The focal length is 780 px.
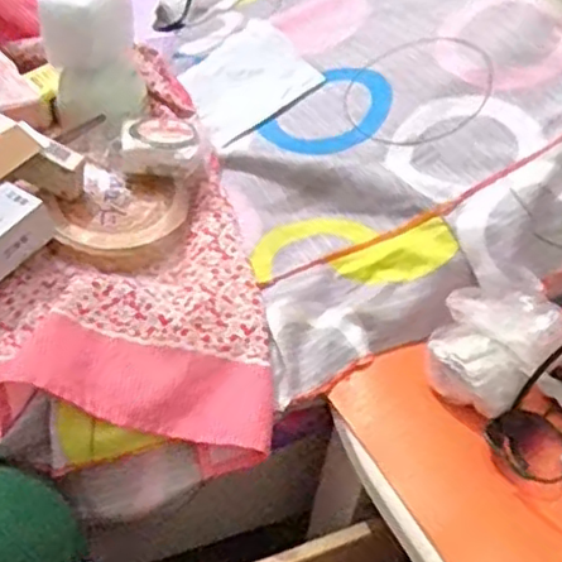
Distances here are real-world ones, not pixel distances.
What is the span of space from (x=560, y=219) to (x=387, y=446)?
213mm

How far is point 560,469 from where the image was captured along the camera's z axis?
0.48 m

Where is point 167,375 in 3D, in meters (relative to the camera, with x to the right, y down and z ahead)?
(-0.076, 0.063, 0.506)

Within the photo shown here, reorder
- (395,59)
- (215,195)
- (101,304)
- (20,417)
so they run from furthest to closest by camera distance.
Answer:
(395,59) > (215,195) > (101,304) > (20,417)

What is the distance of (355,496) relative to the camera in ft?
1.82

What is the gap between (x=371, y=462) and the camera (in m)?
0.50

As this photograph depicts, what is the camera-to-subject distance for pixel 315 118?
0.67 m

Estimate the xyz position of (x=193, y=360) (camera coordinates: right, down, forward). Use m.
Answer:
(-0.059, 0.054, 0.513)

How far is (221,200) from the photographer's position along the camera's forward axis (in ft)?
1.98

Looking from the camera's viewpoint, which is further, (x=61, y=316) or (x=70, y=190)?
(x=70, y=190)

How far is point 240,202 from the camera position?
2.013 feet

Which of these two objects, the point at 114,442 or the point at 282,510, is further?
the point at 282,510

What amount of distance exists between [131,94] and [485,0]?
30.3cm

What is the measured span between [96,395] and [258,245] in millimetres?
174

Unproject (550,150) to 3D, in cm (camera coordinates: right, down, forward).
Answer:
(19.3, -9.2, 59.8)

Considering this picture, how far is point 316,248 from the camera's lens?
595 millimetres

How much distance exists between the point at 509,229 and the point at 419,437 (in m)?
0.16

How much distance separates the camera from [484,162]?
0.60 meters

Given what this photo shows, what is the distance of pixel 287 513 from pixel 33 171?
357 mm

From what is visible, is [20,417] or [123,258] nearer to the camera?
[20,417]

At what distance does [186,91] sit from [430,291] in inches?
12.21

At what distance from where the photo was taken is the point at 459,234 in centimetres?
57.6

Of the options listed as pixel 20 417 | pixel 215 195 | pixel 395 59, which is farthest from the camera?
pixel 395 59
